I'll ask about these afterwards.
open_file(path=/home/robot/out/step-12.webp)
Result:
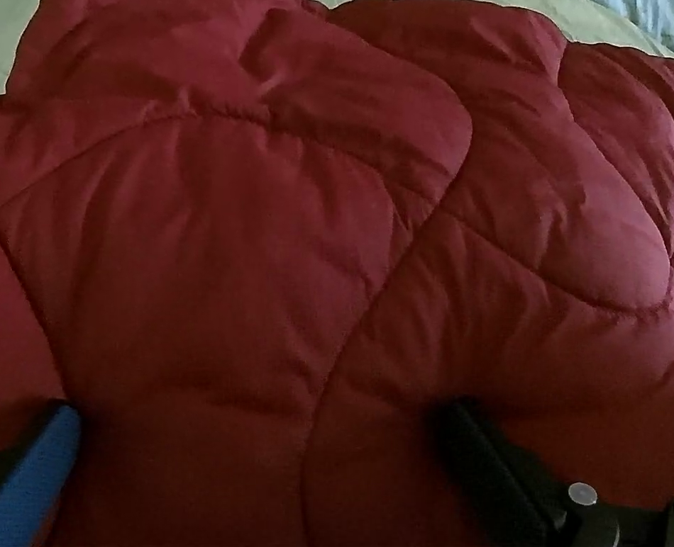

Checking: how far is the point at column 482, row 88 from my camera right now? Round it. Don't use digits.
Seventeen centimetres.
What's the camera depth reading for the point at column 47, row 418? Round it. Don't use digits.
Eight centimetres.
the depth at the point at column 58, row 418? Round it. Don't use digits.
Nine centimetres.
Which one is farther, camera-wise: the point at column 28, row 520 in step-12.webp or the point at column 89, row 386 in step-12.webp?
The point at column 89, row 386 in step-12.webp.
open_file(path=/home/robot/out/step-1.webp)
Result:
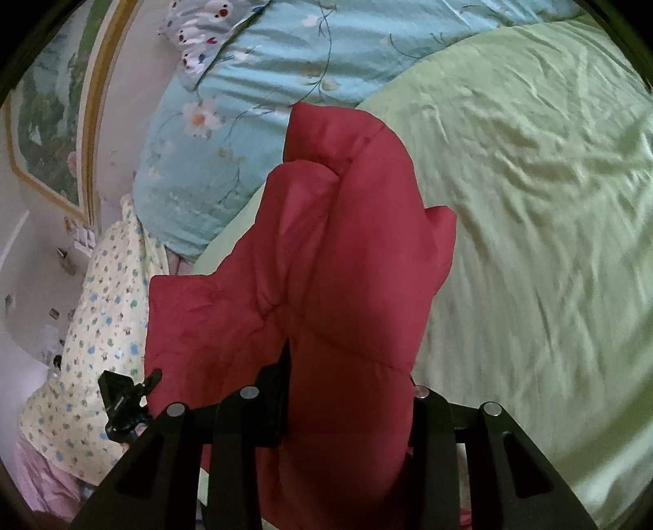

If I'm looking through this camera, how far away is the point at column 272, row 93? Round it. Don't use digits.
Thirty-five centimetres.
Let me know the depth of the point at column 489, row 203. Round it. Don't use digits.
Seventeen centimetres.
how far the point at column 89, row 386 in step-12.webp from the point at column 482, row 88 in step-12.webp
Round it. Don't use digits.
Nineteen centimetres.
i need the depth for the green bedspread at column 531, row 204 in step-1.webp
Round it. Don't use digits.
Fourteen centimetres.
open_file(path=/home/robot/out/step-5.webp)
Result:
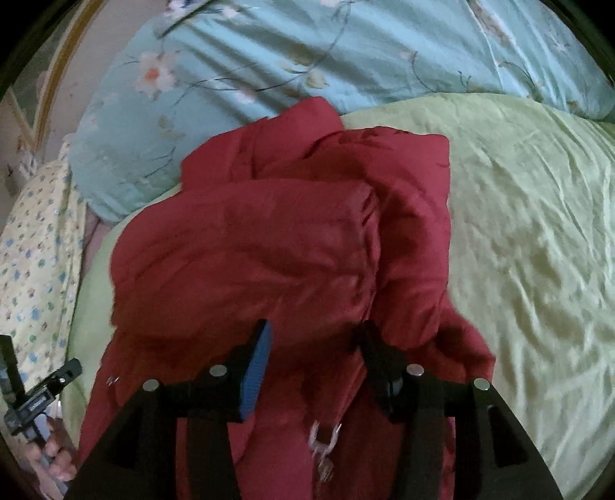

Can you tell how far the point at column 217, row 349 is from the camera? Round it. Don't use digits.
Thirteen centimetres.
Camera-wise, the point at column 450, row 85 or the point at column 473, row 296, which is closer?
The point at column 473, row 296.
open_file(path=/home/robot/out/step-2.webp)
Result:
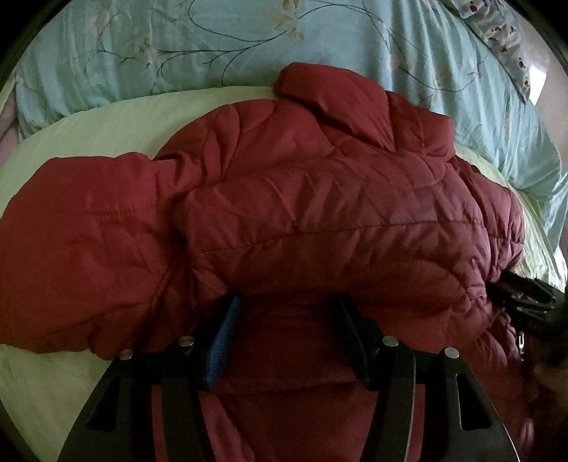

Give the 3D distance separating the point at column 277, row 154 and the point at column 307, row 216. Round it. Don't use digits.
Seven centimetres.
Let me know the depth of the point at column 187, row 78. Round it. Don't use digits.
Twenty-five centimetres.
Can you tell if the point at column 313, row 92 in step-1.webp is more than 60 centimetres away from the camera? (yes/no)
No.
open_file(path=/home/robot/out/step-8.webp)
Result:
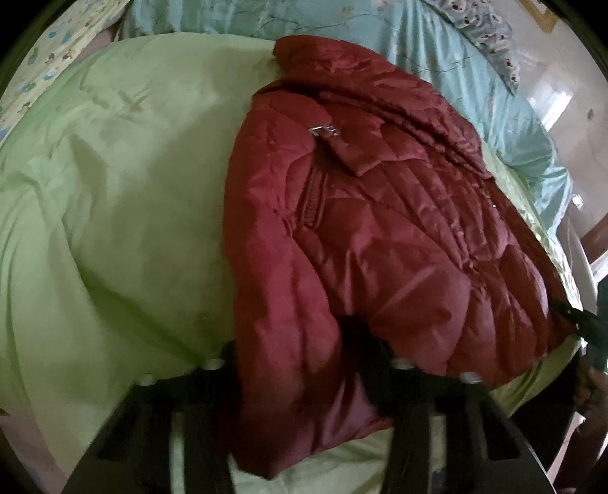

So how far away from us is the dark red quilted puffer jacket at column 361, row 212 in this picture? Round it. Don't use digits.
Seventeen centimetres.
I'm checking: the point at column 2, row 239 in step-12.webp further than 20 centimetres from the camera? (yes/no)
No.
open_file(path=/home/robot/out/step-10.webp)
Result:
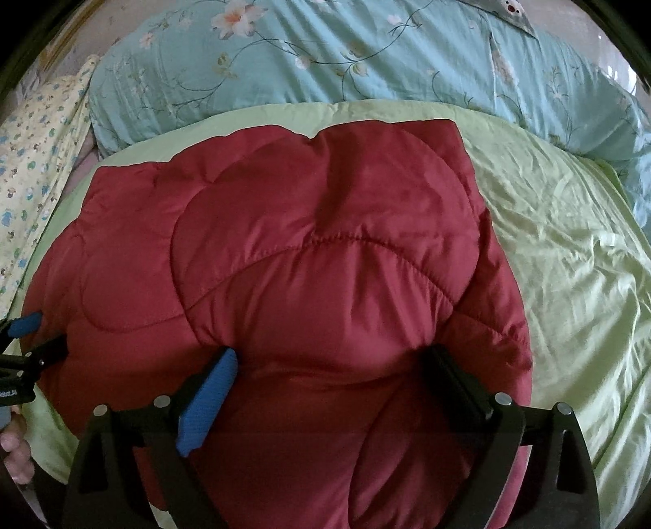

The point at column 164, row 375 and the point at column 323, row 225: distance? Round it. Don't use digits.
Eleven centimetres.
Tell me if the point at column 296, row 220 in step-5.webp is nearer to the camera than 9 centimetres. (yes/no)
No.
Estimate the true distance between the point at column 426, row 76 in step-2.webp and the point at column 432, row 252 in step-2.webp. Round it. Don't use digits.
Thirty-eight centimetres.
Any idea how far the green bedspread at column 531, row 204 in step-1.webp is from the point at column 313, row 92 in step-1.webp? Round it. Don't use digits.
Thirty-nine centimetres.
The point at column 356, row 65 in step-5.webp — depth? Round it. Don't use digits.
Twenty-two centimetres.
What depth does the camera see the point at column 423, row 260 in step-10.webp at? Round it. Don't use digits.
Ten centimetres.
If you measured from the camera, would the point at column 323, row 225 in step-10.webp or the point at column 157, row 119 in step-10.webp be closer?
The point at column 323, row 225 in step-10.webp.
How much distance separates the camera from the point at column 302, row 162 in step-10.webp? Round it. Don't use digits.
Thirteen centimetres.
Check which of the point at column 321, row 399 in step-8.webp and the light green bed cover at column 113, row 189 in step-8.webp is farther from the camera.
The light green bed cover at column 113, row 189 in step-8.webp.
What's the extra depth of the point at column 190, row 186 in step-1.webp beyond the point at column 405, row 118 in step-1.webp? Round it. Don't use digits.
Twenty-five centimetres.
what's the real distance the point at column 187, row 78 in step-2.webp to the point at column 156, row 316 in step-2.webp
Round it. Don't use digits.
Thirty-four centimetres.
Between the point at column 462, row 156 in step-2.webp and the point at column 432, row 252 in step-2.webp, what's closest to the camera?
The point at column 432, row 252 in step-2.webp.
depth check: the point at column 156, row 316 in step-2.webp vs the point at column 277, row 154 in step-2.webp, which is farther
The point at column 277, row 154 in step-2.webp.
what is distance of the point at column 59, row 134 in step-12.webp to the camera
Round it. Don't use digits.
Twelve centimetres.
